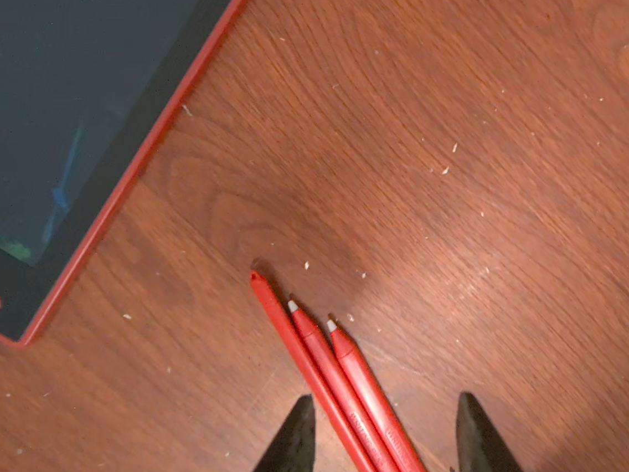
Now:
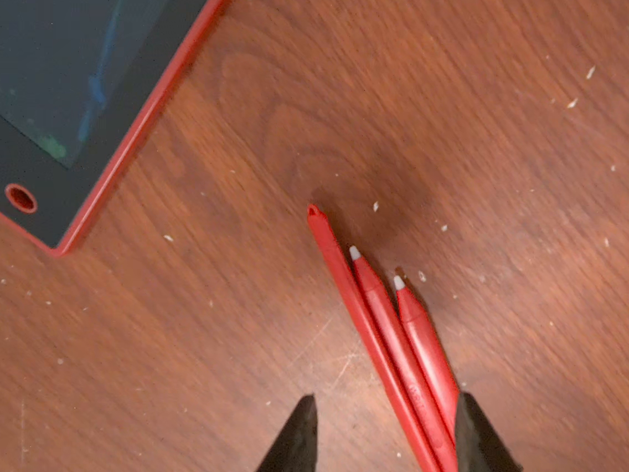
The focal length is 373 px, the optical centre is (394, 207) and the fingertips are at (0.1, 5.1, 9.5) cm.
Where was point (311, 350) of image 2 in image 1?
[262, 397]
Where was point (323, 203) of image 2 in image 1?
[263, 268]
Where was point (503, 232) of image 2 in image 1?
[409, 273]
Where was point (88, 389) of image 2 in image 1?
out of view
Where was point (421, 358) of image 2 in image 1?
[358, 387]
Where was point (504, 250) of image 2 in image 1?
[412, 287]
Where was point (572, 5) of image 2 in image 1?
[434, 102]
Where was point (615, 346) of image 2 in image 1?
[508, 351]
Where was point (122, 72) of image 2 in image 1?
[83, 182]
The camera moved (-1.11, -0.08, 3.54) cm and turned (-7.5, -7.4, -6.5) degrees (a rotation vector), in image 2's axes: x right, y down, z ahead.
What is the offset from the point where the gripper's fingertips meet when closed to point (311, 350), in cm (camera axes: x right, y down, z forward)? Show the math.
Match in image 1: (262, 397)
Lens distortion: small, but non-square pixels can throw off triangulation
Depth by eye ≈ 13.2 cm
Right of the camera ≈ -2.9 cm
Down from the camera ≈ 4.7 cm
Offset = (right, down, depth) − fingertips = (-2.9, 4.7, 13.2) − (0.1, 5.1, 9.5) = (-3.0, -0.4, 3.7) cm
Would closing now pinch that exact spot? no
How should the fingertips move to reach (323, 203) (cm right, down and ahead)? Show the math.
Match in image 1: (263, 268)
Lens distortion: small, but non-square pixels can throw off triangulation
Depth by eye ≈ 12.3 cm
Right of the camera = (x − centre x) × depth ÷ focal length = (323 − 394) × 12.3 ÷ 373 = -2.3 cm
Down from the camera = (y − centre y) × depth ÷ focal length = (203 − 207) × 12.3 ÷ 373 = -0.1 cm
Offset = (right, down, depth) − fingertips = (-2.3, -0.1, 12.3) − (0.1, 5.1, 9.5) = (-2.4, -5.2, 2.8) cm
Would closing now pinch that exact spot? no
